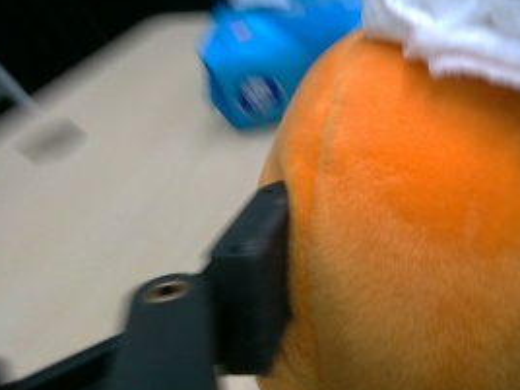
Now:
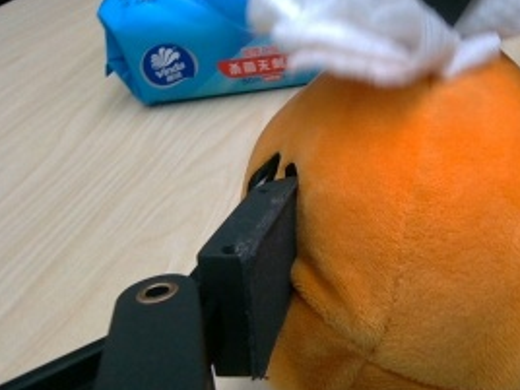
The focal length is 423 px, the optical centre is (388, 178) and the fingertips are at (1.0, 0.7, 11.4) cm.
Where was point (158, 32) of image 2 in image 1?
[248, 65]
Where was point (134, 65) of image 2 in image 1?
[228, 94]
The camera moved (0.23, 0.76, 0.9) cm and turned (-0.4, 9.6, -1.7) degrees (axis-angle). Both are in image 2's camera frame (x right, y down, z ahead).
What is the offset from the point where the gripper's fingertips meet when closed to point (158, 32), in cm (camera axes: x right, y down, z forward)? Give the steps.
Same point in image 1: (248, 65)
Lens distortion: small
Without the rotation = (248, 65) rotated by (0.4, -9.6, 1.7) degrees = (167, 48)
Parallax in y = 48 - 32 = 16 px
Pixels from centre = 48 - 178 = -130 px
Depth = (focal length × move down - pixels from centre × move ahead) / parallax = (423 × 0.76 - (-130) × 0.9) / 16 = (321.48 - (-117)) / 16 = 438.48 / 16 = 27.4 cm
Right of the camera ≈ -15.1 cm
Down from the camera ≈ -9.6 cm
Offset = (right, down, depth) - fingertips = (-15.1, -9.6, 27.4) - (1.0, 0.7, 11.4) = (-16.1, -10.3, 16.0) cm
Would the fingertips close on that exact spot? no
